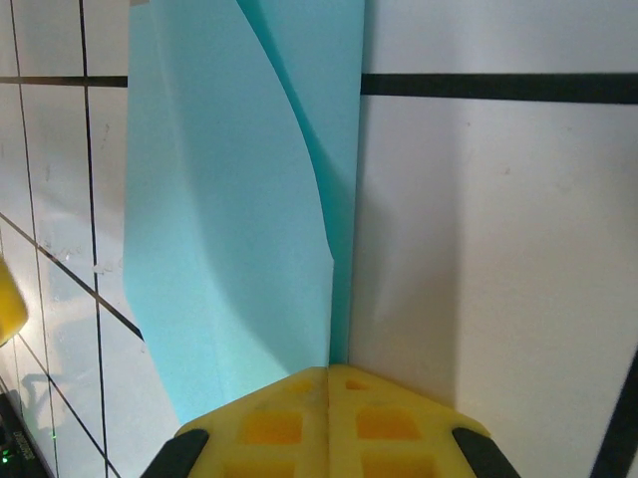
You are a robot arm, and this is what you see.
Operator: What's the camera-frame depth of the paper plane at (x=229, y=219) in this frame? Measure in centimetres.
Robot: Approximately 10.2 centimetres.
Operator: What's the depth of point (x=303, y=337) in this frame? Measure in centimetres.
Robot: Approximately 9.3 centimetres.
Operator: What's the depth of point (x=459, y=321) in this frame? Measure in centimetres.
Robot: Approximately 7.2 centimetres.
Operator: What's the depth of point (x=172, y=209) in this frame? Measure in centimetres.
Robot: Approximately 12.6 centimetres.
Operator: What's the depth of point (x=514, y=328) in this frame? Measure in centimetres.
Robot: Approximately 6.5 centimetres.
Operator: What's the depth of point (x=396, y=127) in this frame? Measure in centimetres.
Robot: Approximately 7.4 centimetres.
